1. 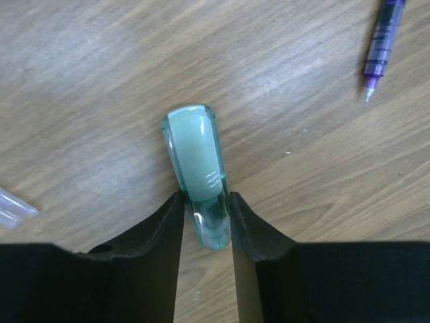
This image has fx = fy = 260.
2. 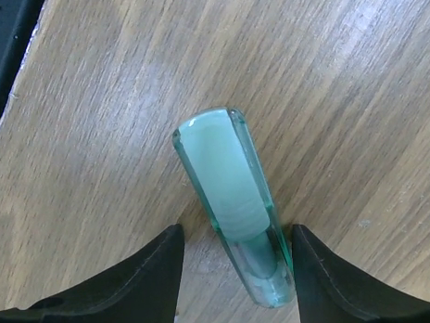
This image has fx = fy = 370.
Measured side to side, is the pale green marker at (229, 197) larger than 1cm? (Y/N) Y
